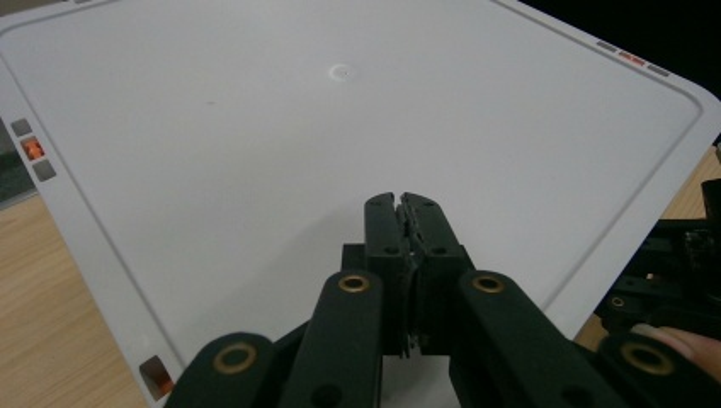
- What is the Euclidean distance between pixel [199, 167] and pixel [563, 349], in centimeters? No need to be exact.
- Just about 12 cm.
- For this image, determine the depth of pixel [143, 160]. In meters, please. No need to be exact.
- 0.13 m.
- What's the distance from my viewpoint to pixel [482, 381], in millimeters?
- Pixel [482, 381] sits about 64 mm away.
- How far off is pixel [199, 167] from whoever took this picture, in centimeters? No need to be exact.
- That's 13 cm.
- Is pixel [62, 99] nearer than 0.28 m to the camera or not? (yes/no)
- yes
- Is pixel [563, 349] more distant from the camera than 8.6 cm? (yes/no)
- no
